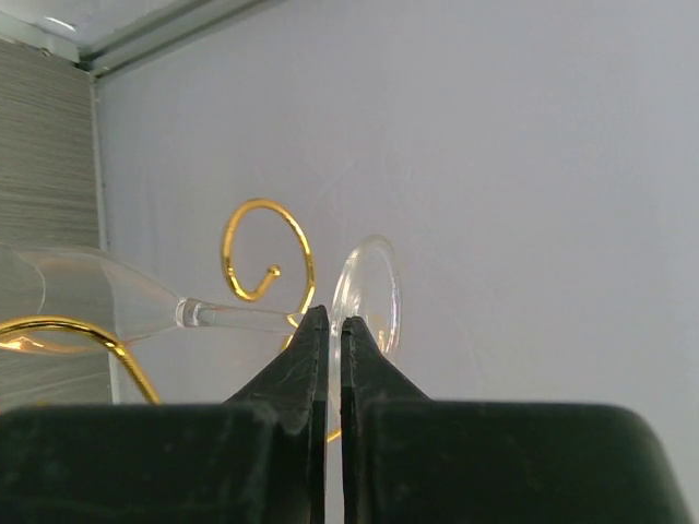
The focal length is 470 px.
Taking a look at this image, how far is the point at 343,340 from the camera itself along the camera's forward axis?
113 millimetres

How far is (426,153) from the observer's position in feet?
1.24

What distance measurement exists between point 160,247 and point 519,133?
14.40 inches

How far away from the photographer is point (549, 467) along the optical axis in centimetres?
3.1

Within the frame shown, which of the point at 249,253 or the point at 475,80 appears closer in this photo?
the point at 475,80

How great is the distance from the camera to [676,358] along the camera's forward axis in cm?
30.4

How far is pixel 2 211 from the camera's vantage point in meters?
0.41

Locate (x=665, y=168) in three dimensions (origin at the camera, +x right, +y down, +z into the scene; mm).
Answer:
(206, -61, 307)

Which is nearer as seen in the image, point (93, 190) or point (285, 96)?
point (285, 96)

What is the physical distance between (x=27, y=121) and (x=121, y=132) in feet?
0.30

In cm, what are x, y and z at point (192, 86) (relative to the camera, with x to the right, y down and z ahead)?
(-16.1, -18.0, 48.2)

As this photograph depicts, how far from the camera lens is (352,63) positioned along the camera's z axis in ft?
1.33

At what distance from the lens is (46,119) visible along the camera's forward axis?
0.46m

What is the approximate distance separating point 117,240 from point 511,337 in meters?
0.41

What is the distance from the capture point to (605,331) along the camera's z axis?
32.2 cm

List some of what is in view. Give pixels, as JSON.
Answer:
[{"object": "wine glass", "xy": [82, 306]}]

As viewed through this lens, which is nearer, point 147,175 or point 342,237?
point 342,237

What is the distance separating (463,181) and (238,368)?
0.894 feet
